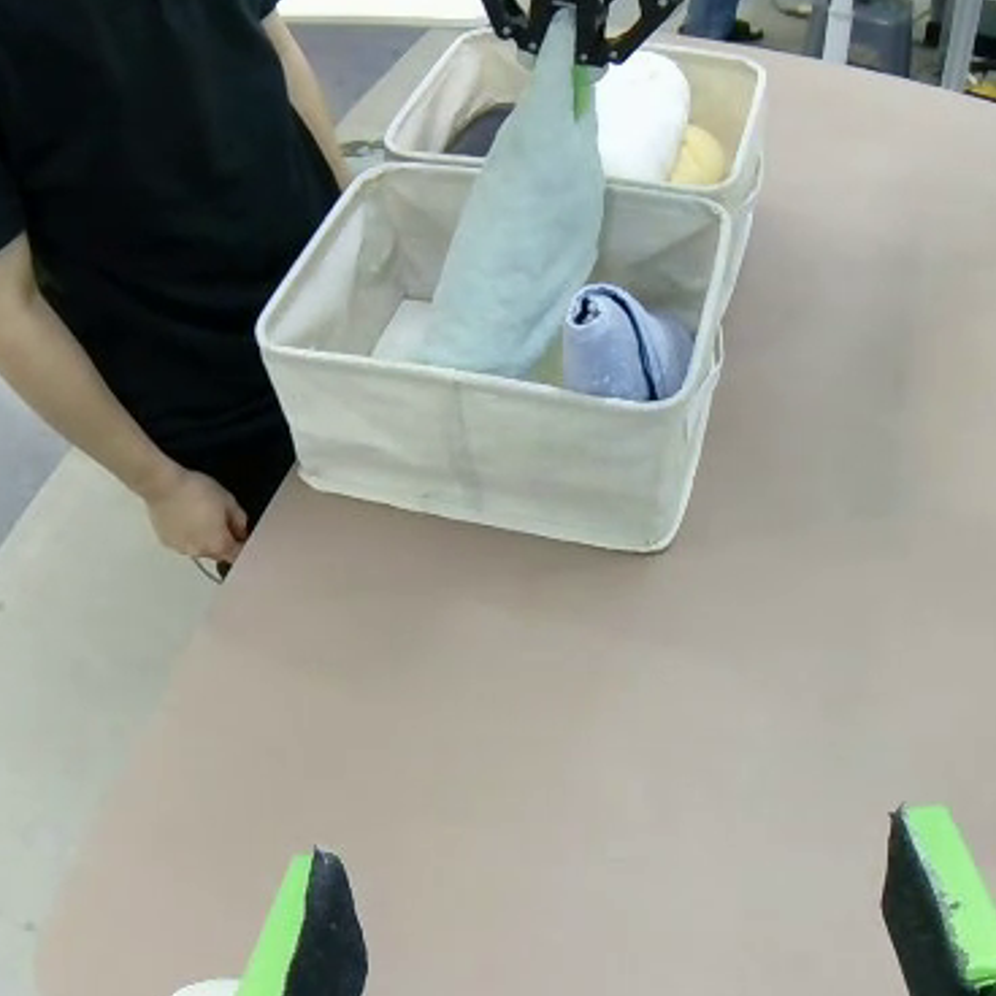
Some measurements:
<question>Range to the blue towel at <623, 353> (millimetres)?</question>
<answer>551 millimetres</answer>
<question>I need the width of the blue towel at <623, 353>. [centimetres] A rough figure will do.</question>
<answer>6 centimetres</answer>
